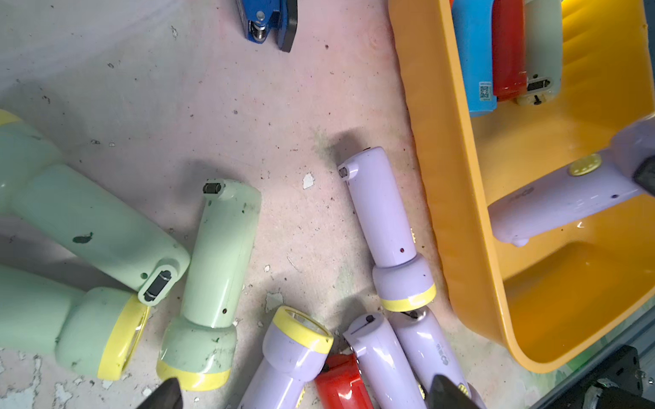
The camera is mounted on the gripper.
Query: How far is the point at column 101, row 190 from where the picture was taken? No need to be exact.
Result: 15 cm
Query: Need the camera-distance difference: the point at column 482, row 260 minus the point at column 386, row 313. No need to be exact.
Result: -4 cm
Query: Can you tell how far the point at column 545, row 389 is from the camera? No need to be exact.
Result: 35 cm
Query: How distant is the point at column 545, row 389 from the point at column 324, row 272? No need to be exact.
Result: 32 cm
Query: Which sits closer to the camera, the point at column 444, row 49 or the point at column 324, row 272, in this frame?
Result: the point at column 444, row 49
